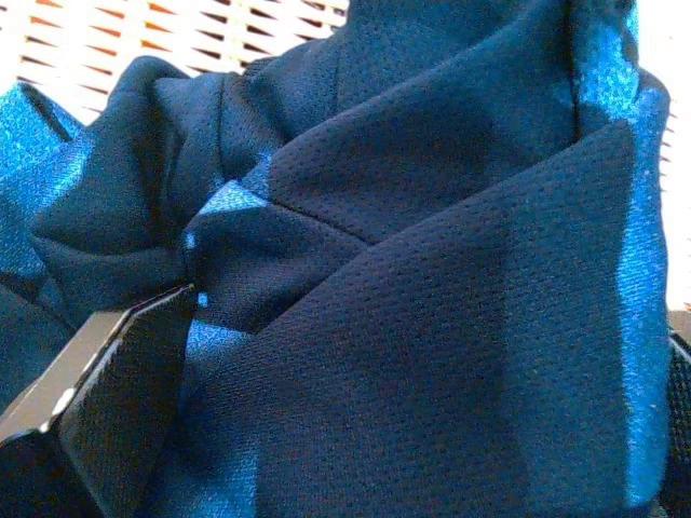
point 410,217 distance from lens (centimeters):
7.2
the navy garment at 433,269 depth value (centimeters):
5.8
